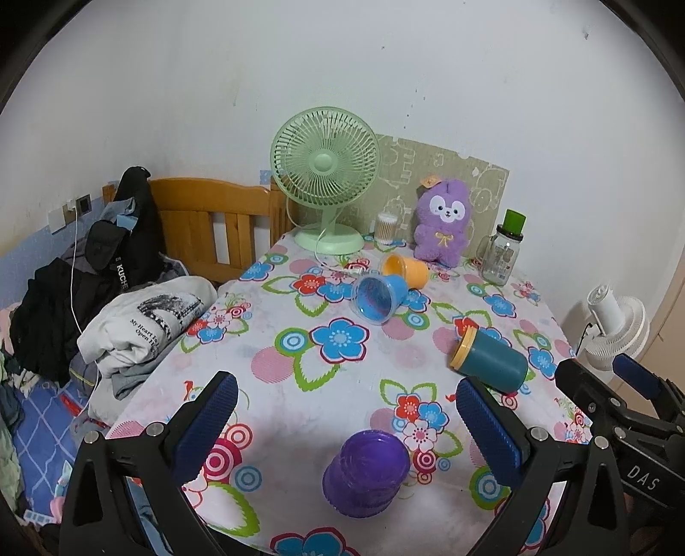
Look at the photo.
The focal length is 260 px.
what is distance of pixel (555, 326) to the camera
46.7 centimetres.
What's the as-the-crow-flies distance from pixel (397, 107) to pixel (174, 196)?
75.9 centimetres.
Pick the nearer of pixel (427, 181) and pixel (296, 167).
Pixel (296, 167).
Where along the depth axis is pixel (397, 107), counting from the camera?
52.8 centimetres.
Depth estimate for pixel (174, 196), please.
72.2 centimetres.
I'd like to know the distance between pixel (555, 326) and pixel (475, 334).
34.6 centimetres.
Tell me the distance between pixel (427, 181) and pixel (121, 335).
78.2 centimetres.
